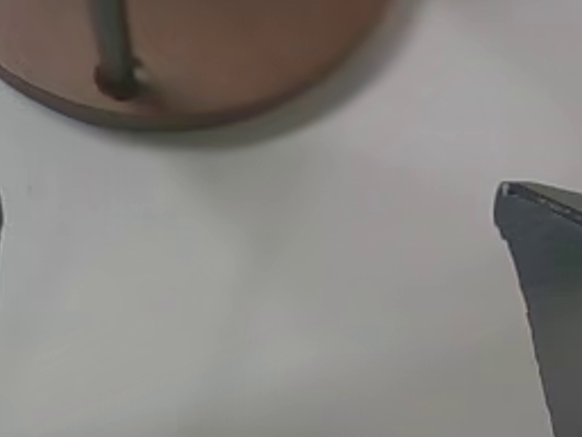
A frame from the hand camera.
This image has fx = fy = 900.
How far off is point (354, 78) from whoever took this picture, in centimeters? 18 centimeters
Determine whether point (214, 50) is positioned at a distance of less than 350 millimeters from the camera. yes
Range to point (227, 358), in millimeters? 160 millimeters
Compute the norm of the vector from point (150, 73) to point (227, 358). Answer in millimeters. 55 millimeters
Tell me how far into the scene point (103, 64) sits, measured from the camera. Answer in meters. 0.16 meters
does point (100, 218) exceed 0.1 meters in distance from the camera yes
